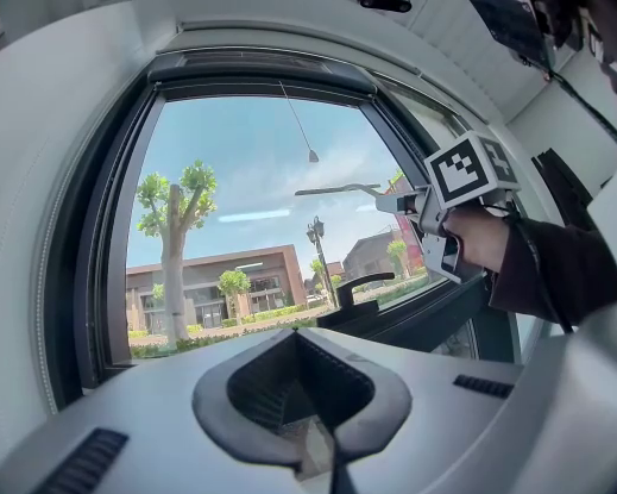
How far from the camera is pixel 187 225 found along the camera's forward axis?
1.063 ft

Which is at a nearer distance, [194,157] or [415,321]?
[415,321]

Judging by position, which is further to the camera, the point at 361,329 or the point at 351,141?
the point at 351,141

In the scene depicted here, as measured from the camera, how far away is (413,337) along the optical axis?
10.66 inches

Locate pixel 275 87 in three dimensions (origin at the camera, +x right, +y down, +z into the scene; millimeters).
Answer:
(-100, -526, 464)

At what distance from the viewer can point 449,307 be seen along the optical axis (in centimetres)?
31.7

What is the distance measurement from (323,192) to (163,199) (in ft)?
1.28

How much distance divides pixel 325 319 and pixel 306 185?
0.33 meters

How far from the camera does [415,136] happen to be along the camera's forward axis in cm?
51.0

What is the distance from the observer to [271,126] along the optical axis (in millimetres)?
492

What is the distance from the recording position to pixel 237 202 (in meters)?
0.38

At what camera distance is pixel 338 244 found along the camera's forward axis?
0.42 metres

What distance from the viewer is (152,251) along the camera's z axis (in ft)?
0.92

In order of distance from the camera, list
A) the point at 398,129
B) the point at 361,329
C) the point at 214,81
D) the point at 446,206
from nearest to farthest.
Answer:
the point at 446,206
the point at 361,329
the point at 214,81
the point at 398,129

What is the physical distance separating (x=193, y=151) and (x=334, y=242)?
0.44 m

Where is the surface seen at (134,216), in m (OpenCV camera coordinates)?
(-0.361, -0.063, 0.276)

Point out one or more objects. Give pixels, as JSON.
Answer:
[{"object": "squeegee blade", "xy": [347, 187]}]

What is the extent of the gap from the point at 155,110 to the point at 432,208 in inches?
27.22
